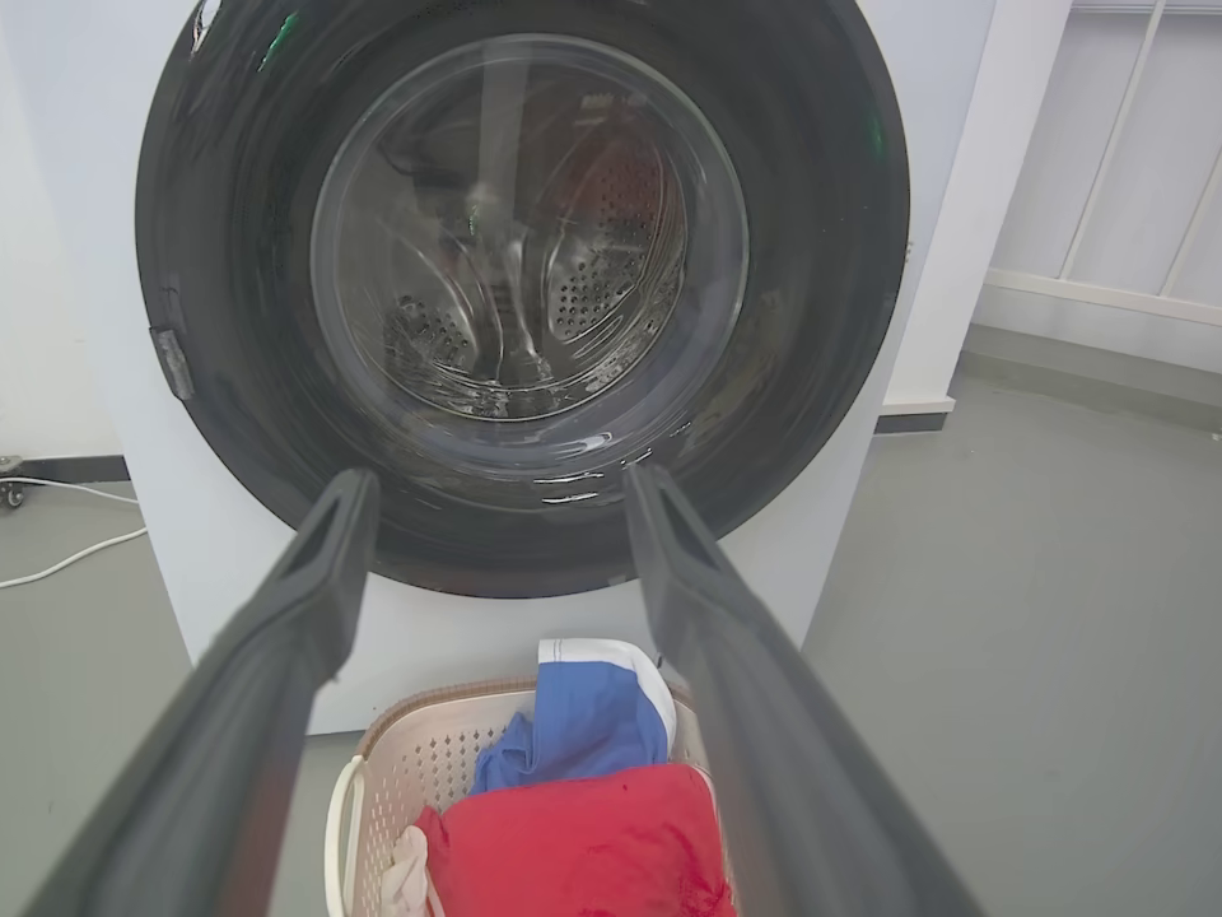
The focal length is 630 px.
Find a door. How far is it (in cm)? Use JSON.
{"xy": [229, 320], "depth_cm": 40.0}
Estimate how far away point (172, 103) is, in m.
0.33
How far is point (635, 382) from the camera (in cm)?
53.0
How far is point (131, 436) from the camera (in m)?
0.45
